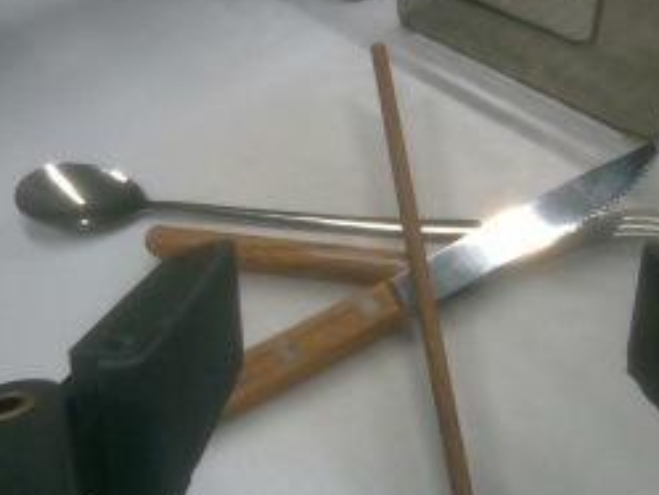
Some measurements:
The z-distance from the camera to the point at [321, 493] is 15.8 cm.
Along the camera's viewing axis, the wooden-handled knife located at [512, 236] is 17.9 cm out.
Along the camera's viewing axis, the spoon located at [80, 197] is 23.7 cm out.
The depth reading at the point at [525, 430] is 15.7 cm.
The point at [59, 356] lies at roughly 20.2 cm from the camera.
